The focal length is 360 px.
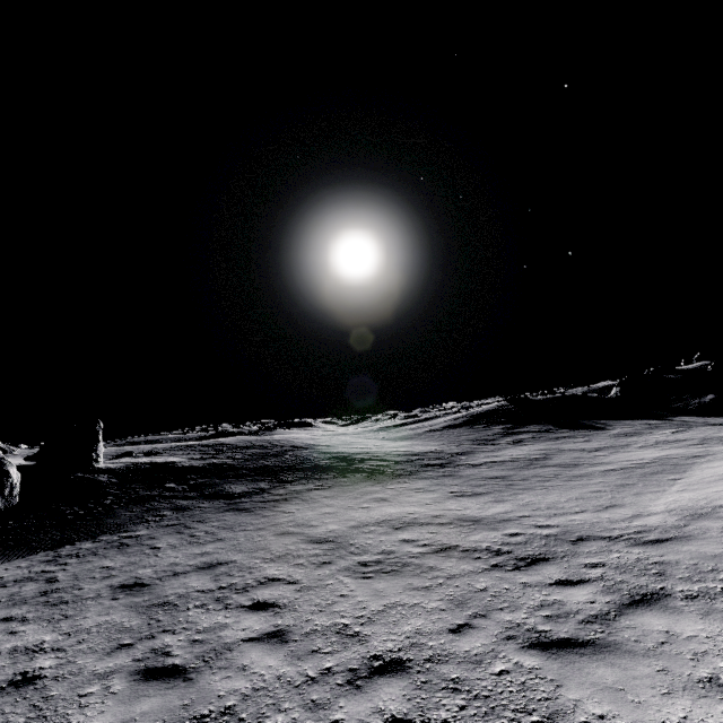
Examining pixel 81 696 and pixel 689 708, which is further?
pixel 81 696

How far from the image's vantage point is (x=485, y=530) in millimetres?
9633

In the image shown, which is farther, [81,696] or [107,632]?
[107,632]

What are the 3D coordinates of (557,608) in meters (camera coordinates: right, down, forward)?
(3.10, 3.90, 5.72)

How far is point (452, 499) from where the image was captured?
12.9 metres

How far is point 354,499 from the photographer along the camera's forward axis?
14320 millimetres

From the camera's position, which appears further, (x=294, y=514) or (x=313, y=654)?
(x=294, y=514)

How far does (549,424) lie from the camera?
2891 centimetres

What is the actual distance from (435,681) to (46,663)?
6502 mm

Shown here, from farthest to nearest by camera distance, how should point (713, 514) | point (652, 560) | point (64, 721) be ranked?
point (713, 514), point (652, 560), point (64, 721)

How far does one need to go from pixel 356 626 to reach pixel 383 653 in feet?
2.92

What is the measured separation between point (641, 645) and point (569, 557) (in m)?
3.03

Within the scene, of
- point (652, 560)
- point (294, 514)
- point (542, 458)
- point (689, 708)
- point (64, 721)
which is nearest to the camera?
point (689, 708)

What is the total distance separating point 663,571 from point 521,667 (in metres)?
3.58

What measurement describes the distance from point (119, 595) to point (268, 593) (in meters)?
3.73

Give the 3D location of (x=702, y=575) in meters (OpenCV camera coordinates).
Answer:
(5.50, 3.46, 5.84)

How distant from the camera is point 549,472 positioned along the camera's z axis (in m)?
15.1

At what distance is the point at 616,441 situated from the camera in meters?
20.3

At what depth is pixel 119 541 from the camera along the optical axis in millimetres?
12367

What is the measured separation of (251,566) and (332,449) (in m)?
17.1

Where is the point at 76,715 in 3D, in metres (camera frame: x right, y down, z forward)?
(-3.80, 4.72, 4.82)

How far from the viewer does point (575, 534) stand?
27.8ft

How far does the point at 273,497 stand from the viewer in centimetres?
1588
